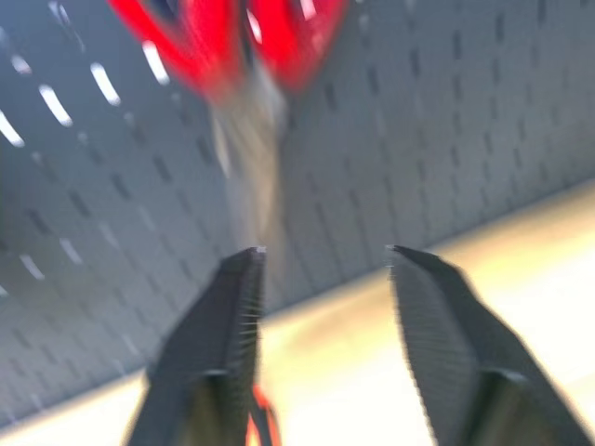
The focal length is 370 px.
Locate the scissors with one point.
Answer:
[232,46]

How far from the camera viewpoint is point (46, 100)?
14.9 cm

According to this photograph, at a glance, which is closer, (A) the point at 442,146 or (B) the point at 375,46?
(B) the point at 375,46

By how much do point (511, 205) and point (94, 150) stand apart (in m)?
0.27

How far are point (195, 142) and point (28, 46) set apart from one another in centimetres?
7.0

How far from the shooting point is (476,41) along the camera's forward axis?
0.19 meters

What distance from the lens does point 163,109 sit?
159 millimetres

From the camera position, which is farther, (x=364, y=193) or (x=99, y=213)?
(x=364, y=193)

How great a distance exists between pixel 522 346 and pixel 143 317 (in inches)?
8.42

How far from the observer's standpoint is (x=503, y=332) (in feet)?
0.22

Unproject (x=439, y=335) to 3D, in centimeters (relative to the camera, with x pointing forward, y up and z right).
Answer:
(7.1, -2.2, 2.8)

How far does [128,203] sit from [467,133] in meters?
0.20

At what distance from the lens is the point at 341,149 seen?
199mm

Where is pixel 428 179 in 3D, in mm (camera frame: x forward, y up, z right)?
(230, 28, 83)

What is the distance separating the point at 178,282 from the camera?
0.705ft

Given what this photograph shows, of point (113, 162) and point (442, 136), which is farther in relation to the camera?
point (442, 136)

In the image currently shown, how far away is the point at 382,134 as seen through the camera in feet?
0.67

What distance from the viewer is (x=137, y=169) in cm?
17.4
